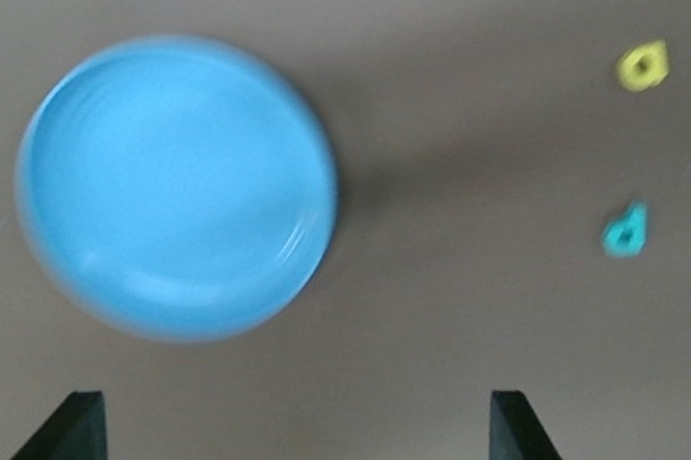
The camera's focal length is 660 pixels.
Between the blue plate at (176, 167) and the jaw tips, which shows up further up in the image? the blue plate at (176, 167)
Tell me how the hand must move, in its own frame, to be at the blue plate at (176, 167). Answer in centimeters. 9.7 cm to the left / 3.4 cm up / 26.3 cm forward
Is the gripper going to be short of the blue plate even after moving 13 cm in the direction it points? yes
